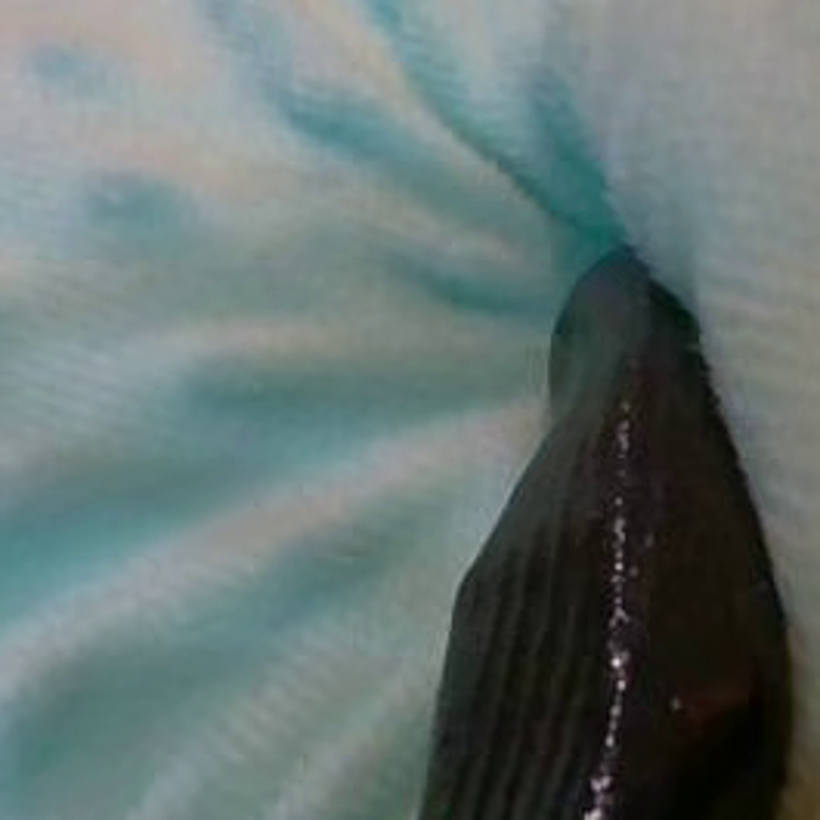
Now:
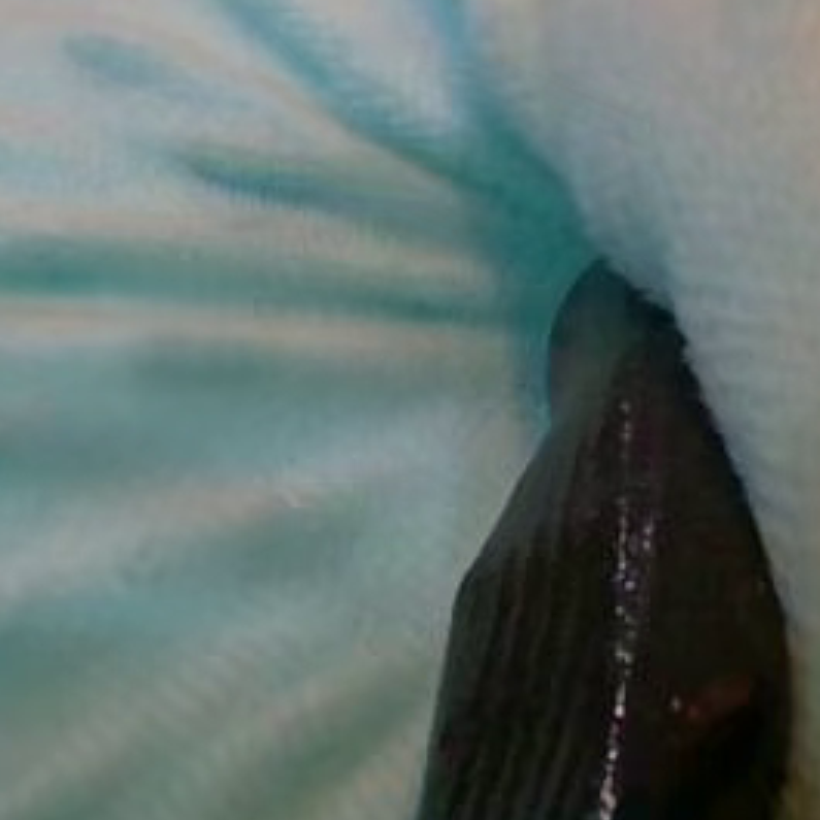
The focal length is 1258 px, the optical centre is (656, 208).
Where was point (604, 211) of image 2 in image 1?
moved
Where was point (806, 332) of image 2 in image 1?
moved
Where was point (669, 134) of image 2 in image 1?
moved
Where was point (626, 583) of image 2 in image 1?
on the gripper
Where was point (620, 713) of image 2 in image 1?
on the gripper
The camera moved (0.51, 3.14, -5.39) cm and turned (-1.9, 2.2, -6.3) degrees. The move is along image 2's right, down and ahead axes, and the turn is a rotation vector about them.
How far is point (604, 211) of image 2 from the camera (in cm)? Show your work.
Match in image 1: it moved, so can't triangulate
Estimated depth ~ 8.4 cm
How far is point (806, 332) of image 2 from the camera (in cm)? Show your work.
Match in image 1: it moved, so can't triangulate
Estimated depth ~ 6.5 cm
